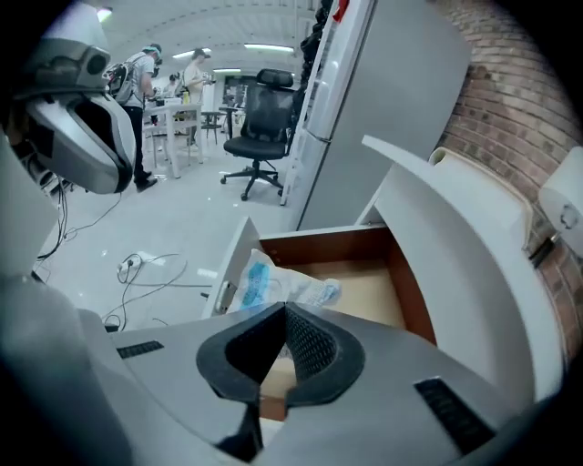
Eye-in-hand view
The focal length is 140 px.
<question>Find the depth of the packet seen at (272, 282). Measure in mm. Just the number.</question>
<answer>124</answer>
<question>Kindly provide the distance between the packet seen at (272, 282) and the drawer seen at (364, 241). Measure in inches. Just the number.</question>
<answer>8.5</answer>
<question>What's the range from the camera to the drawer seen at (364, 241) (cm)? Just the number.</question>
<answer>25.7</answer>
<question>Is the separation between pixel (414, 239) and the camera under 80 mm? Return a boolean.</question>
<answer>false</answer>
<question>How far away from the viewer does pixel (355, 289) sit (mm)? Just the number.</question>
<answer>257</answer>
